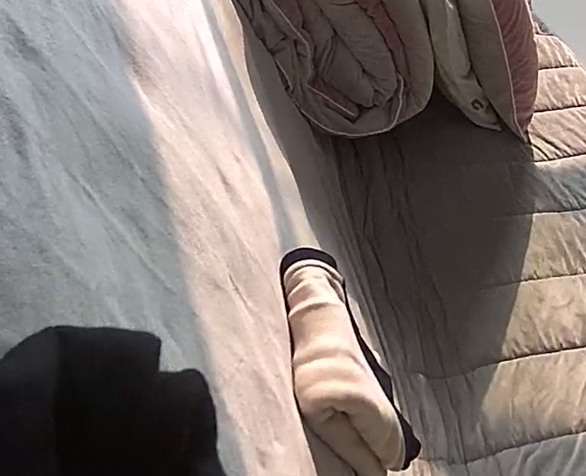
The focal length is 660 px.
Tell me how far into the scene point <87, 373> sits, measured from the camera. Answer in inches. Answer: 6.2 inches
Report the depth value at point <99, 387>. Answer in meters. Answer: 0.156 meters
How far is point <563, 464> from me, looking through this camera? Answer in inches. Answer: 33.3 inches
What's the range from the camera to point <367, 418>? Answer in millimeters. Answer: 552 millimeters
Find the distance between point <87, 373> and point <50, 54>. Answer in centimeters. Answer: 23.0 centimeters
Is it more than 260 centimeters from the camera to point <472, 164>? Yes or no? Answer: no
